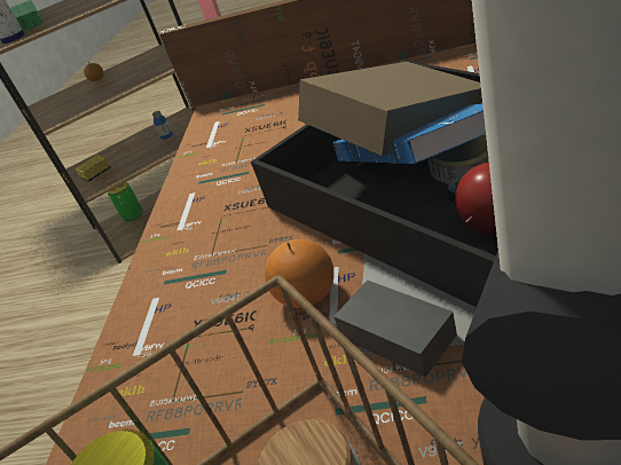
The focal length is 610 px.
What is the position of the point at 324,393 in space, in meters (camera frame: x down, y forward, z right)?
(0.151, 0.571, 0.014)

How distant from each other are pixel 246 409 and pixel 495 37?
437 mm

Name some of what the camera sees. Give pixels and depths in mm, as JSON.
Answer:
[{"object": "block", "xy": [397, 326], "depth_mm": 567}, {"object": "box", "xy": [382, 102], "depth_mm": 689}]

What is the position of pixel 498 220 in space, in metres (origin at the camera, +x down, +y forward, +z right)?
(-0.006, 0.325, 0.101)

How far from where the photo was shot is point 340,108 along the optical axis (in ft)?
2.35

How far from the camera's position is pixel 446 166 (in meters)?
0.74

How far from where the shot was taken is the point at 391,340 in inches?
21.88

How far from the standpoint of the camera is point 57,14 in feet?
6.01

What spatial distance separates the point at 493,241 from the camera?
665 mm

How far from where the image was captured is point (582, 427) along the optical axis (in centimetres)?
34.7

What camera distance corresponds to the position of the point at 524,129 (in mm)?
263

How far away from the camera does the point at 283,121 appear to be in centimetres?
103.4
